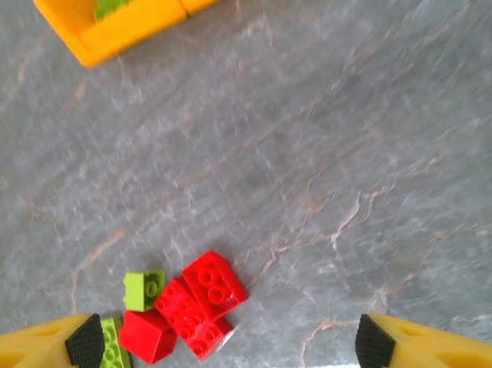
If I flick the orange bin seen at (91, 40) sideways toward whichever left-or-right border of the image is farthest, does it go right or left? right
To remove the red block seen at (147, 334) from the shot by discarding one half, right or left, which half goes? left
